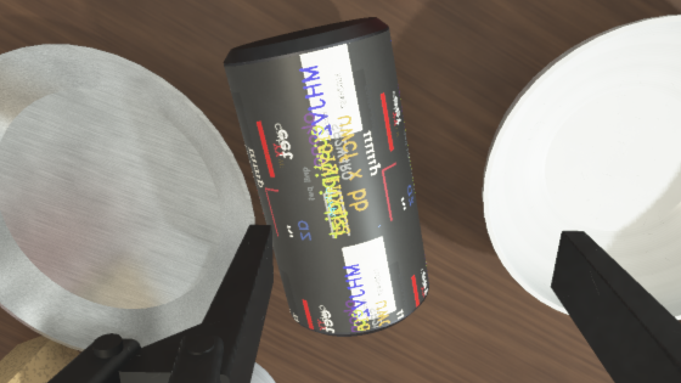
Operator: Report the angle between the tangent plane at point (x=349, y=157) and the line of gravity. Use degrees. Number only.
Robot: 68
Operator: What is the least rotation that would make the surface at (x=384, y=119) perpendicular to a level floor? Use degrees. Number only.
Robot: 35
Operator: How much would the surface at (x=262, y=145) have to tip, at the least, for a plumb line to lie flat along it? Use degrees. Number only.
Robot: 53
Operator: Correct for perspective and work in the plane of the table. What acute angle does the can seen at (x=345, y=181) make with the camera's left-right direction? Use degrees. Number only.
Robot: 79
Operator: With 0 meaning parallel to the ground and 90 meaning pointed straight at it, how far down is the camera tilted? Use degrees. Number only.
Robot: 69
